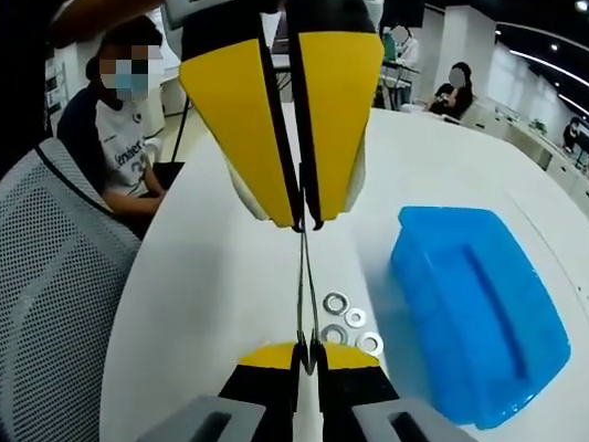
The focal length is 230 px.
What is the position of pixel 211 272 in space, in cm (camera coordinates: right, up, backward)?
(-7.0, -4.2, -18.5)

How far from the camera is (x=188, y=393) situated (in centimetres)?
10.9

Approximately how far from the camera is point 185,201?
26.1 centimetres

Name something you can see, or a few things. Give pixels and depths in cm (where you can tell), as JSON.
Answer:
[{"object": "tweezers", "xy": [306, 288]}, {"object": "washers", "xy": [337, 301], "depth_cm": 16.7}]

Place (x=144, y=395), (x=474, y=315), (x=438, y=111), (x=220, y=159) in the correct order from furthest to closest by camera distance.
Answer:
(x=438, y=111) → (x=220, y=159) → (x=474, y=315) → (x=144, y=395)

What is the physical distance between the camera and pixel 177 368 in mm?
121

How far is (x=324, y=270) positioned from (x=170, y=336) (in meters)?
0.134

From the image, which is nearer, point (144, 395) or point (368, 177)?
point (144, 395)

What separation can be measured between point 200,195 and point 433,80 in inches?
180.81

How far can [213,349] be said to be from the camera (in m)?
0.135

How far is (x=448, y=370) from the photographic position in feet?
0.310

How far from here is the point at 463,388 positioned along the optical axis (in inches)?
2.98

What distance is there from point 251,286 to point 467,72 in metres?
2.459

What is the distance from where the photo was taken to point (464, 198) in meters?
0.281

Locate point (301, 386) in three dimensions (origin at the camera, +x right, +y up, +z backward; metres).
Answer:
(0.002, -0.101, -0.118)

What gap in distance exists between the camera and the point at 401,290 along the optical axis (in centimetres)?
17.1

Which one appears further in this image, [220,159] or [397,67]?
[397,67]

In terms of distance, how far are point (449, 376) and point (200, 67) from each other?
176 mm
